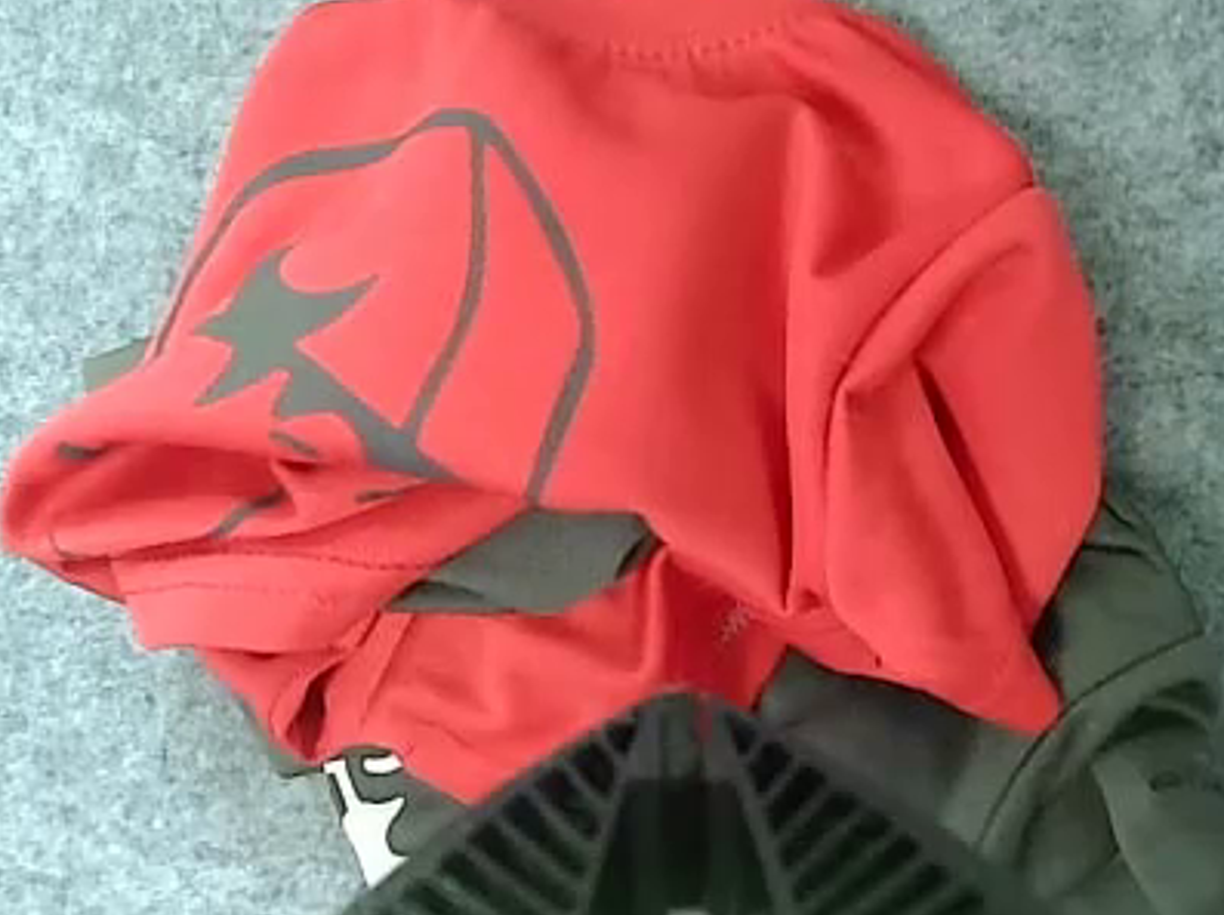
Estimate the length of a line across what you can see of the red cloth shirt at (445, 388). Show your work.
True size ≈ 18.0 cm
Edges: (33, 439), (1089, 310)
Size in the image = √((1089 − 33)² + (439 − 310)²) = 1064 px
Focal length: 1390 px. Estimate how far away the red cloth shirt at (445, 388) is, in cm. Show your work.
Depth = focal length × true size / size in the image = 1390 × 18.0 / 1064 = 23.5 cm
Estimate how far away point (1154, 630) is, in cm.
25.3
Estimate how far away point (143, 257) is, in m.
0.309
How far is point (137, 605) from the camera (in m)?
0.241
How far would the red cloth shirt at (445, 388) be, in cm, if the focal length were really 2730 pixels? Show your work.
Depth = focal length × true size / size in the image = 2730 × 18.0 / 1064 = 46.2 cm
